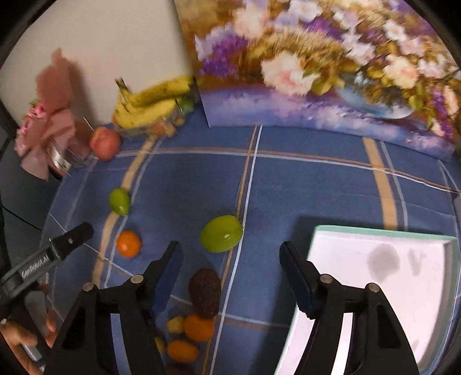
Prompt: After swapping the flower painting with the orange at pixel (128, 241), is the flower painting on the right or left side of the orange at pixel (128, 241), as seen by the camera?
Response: left

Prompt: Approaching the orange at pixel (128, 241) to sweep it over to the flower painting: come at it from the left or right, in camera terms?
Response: left

